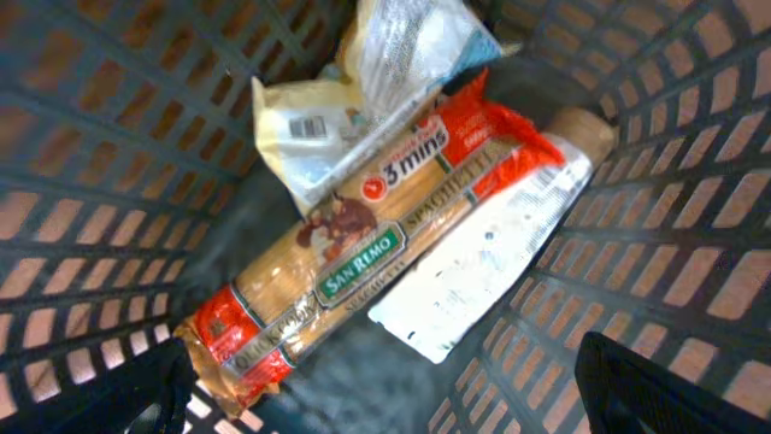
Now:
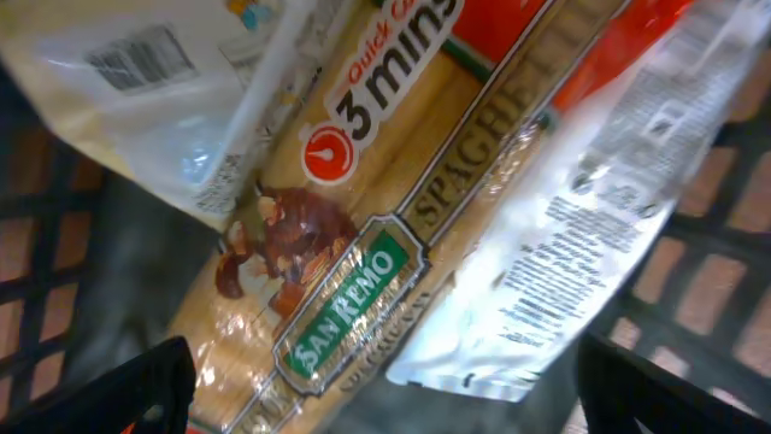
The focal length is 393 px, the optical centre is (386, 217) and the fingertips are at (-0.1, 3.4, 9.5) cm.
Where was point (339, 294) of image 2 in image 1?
[359, 255]
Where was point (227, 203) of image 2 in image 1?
[316, 199]
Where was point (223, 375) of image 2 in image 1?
[282, 289]
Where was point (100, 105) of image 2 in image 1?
[281, 139]
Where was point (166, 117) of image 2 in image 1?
[307, 152]
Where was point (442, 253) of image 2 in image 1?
[414, 245]
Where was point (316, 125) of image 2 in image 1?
[372, 174]
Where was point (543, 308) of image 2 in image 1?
[460, 296]
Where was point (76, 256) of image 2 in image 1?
[217, 209]
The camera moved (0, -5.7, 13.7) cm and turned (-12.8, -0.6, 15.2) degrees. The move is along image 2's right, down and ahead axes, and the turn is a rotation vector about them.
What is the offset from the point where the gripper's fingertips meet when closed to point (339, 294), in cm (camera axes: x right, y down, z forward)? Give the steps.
Match in image 1: (359, 255)
Lens distortion: small
Corrected for the turn = (359, 255) rotated by (12.8, 0.6, -15.2) degrees = (362, 173)
Shift in y = 173 − 294 = -121 px
Pixels from centre = 173 − 217 = -44 px
Depth = (focal length × move down − pixels from centre × move ahead) ÷ shift = (393 × (-5.7) − (-44) × 13.7) ÷ (-121) = (-2240.1 − (-602.8)) ÷ (-121) = -1637.3 ÷ (-121) = 13.5 cm
Right of the camera = (x − centre x) × depth ÷ focal length = (339 − 386) × 13.5 ÷ 393 = -1.6 cm
Down from the camera = (y − centre y) × depth ÷ focal length = (294 − 217) × 13.5 ÷ 393 = 2.6 cm
From the fingertips = (right, down, depth) − fingertips = (-1.6, 2.6, 13.5) − (-0.1, 3.4, 9.5) = (-1.5, -0.8, 4.0) cm
Is that point where the fingertips would close? no
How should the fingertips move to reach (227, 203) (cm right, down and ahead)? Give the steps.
Match in image 1: (316, 199)
Lens distortion: small
Corrected for the turn = (316, 199) rotated by (12.8, 0.6, -15.2) degrees = (304, 129)
Shift in x = 304 − 227 = 77 px
Pixels from centre = 304 − 386 = -82 px
Depth = (focal length × move right − pixels from centre × move ahead) ÷ shift = (393 × 0 − (-82) × 13.7) ÷ 77 = (0 − (-1123.4)) ÷ 77 = 1123.4 ÷ 77 = 14.6 cm
Right of the camera = (x − centre x) × depth ÷ focal length = (227 − 386) × 14.6 ÷ 393 = -5.9 cm
Down from the camera = (y − centre y) × depth ÷ focal length = (203 − 217) × 14.6 ÷ 393 = -0.5 cm
From the fingertips = (right, down, depth) − fingertips = (-5.9, -0.5, 14.6) − (-0.1, 3.4, 9.5) = (-5.8, -3.9, 5.1) cm
Is that point where the fingertips would close? no
